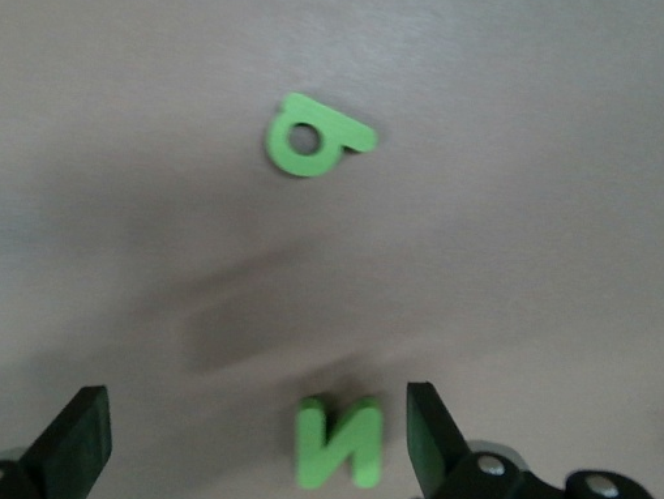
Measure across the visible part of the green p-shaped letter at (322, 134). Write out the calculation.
Actual span ≈ 2.3 cm
Opposite edges: (302, 175), (334, 111)
Span in pixels = sqrt((334 - 302)^2 + (175 - 111)^2) = 72 px
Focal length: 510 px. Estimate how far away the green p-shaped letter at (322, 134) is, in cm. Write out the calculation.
Distance = focal length * actual span / span in pixels = 510 * 2.3 / 72 = 16.3 cm
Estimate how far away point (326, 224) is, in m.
0.17
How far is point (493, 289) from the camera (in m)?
0.18
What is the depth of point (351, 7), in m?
0.16
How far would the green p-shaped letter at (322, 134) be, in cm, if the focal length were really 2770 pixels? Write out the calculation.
Distance = focal length * actual span / span in pixels = 2770 * 2.3 / 72 = 88.5 cm
